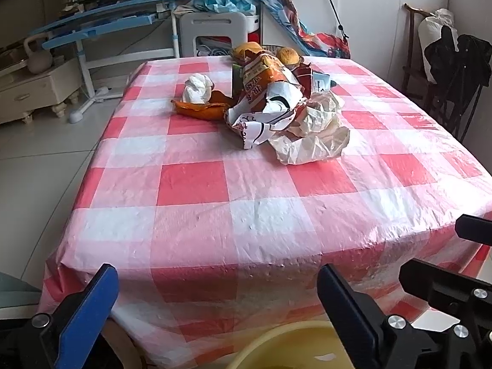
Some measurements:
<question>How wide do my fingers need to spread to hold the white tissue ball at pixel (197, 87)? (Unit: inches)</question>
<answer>approximately 1.4in</answer>
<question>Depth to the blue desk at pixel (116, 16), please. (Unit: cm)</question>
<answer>approximately 89.9cm</answer>
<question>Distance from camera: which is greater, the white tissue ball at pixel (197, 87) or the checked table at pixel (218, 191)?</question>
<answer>the white tissue ball</answer>
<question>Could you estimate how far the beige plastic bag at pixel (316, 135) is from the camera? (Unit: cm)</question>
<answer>approximately 21.7cm</answer>
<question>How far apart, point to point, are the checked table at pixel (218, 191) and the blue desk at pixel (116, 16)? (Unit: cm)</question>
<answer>approximately 113.2cm</answer>
